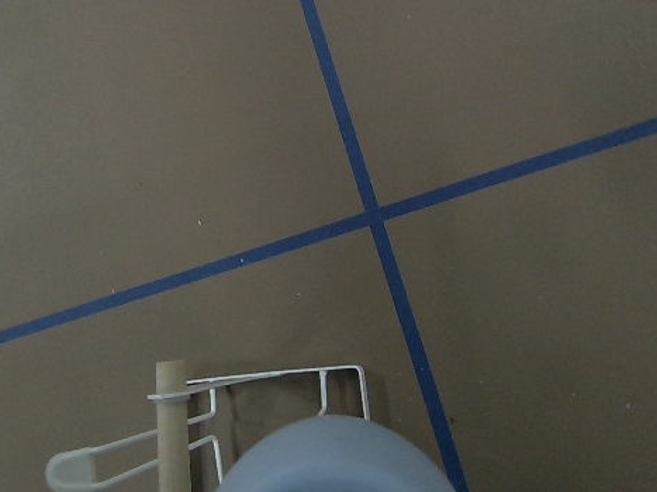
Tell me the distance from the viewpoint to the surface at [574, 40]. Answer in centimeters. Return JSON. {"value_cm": 44.9}
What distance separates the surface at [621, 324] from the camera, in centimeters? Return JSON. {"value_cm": 42.0}
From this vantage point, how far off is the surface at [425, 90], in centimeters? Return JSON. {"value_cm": 46.4}
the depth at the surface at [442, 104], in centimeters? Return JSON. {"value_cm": 46.1}
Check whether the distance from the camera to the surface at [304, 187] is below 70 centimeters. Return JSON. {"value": true}
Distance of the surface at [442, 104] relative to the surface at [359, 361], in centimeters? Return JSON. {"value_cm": 18.8}
